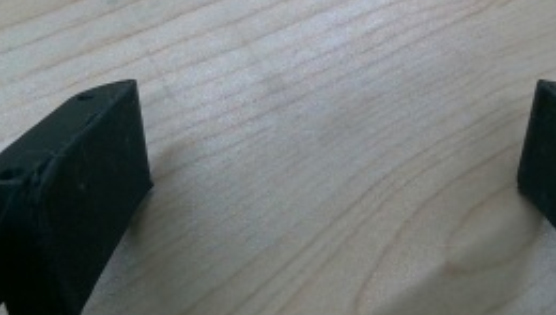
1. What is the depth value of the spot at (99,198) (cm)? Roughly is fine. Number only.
7
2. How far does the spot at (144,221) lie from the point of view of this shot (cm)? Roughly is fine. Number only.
10
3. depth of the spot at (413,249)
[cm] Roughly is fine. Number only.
9
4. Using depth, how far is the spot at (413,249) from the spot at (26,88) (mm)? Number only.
93
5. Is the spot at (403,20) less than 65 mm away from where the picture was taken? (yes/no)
No.
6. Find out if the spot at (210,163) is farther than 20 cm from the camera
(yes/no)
No.
